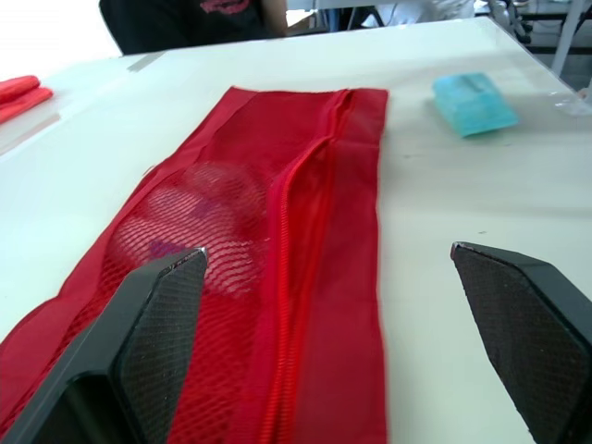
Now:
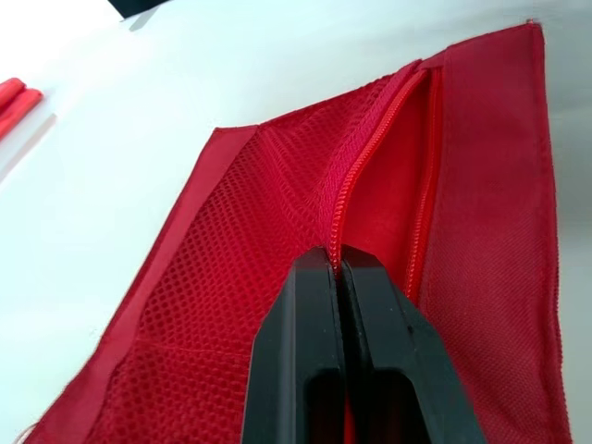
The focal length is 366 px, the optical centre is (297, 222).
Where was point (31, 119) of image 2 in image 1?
[41, 110]
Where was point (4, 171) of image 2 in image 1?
[17, 140]
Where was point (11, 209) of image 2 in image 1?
[32, 162]
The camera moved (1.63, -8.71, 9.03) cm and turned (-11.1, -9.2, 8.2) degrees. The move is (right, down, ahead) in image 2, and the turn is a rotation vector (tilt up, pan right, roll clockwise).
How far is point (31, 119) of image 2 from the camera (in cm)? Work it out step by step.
In image 1: (41, 110)
Lens distortion: small
Without the rotation = (41, 110) rotated by (11.1, 9.2, -8.2) degrees = (89, 76)
Shift in x = 89 - 31 = 58 px
Pixels from centre = 89 - 297 = -208 px
Depth = (focal length * move right - pixels from centre * move ahead) / shift = (366 * 1.63 - (-208) * 9.03) / 58 = (596.58 - (-1878.24)) / 58 = 2474.82 / 58 = 42.7 cm
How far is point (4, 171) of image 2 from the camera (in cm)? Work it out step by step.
In image 1: (17, 140)
Lens distortion: small
Without the rotation = (17, 140) rotated by (11.1, 9.2, -8.2) degrees = (77, 110)
Shift in x = 77 - 4 = 73 px
Pixels from centre = 77 - 297 = -220 px
Depth = (focal length * move right - pixels from centre * move ahead) / shift = (366 * 1.63 - (-220) * 9.03) / 73 = (596.58 - (-1986.6)) / 73 = 2583.18 / 73 = 35.4 cm
